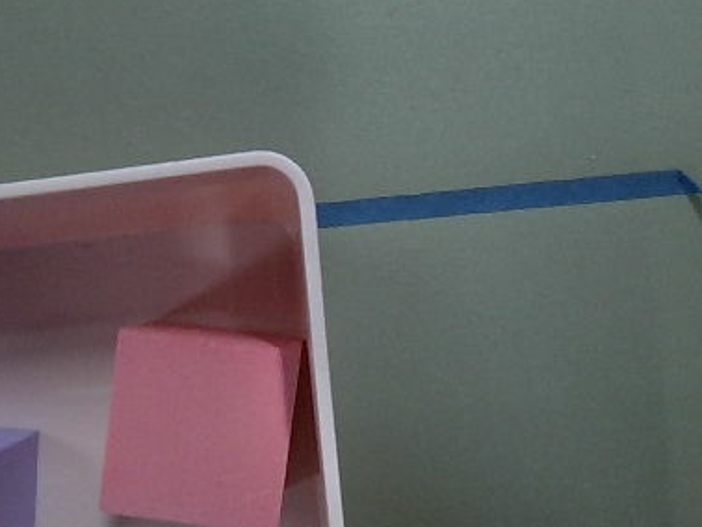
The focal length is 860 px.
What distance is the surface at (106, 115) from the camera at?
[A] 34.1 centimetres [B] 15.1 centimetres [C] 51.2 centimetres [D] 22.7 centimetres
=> A
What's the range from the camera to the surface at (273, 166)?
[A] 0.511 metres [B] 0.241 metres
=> B
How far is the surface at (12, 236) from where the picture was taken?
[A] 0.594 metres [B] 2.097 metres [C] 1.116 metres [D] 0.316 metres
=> D
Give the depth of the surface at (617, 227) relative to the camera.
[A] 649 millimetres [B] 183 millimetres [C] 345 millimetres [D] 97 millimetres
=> C
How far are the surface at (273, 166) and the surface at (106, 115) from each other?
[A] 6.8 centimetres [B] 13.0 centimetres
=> B
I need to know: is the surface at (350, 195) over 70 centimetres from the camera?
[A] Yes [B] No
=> B
